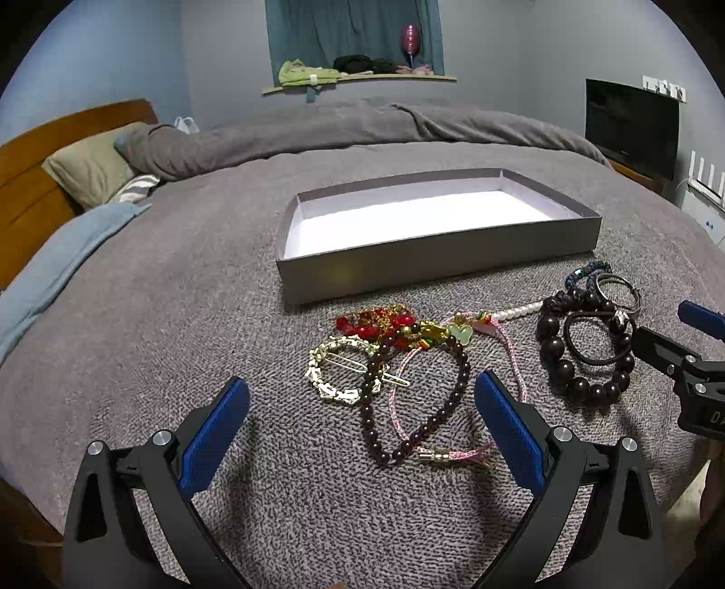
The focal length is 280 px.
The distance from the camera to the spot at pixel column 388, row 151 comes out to 63.6 centimetres.
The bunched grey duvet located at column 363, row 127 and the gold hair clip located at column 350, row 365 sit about 79.8 centimetres from each other.
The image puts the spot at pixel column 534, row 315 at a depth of 15.6 centimetres.
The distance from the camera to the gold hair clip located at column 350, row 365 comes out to 14.4 centimetres.
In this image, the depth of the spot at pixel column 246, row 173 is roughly 63.5 centimetres.
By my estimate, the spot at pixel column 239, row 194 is 48.3 centimetres from the camera.
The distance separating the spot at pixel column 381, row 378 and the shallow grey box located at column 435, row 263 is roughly 9.2 centimetres.
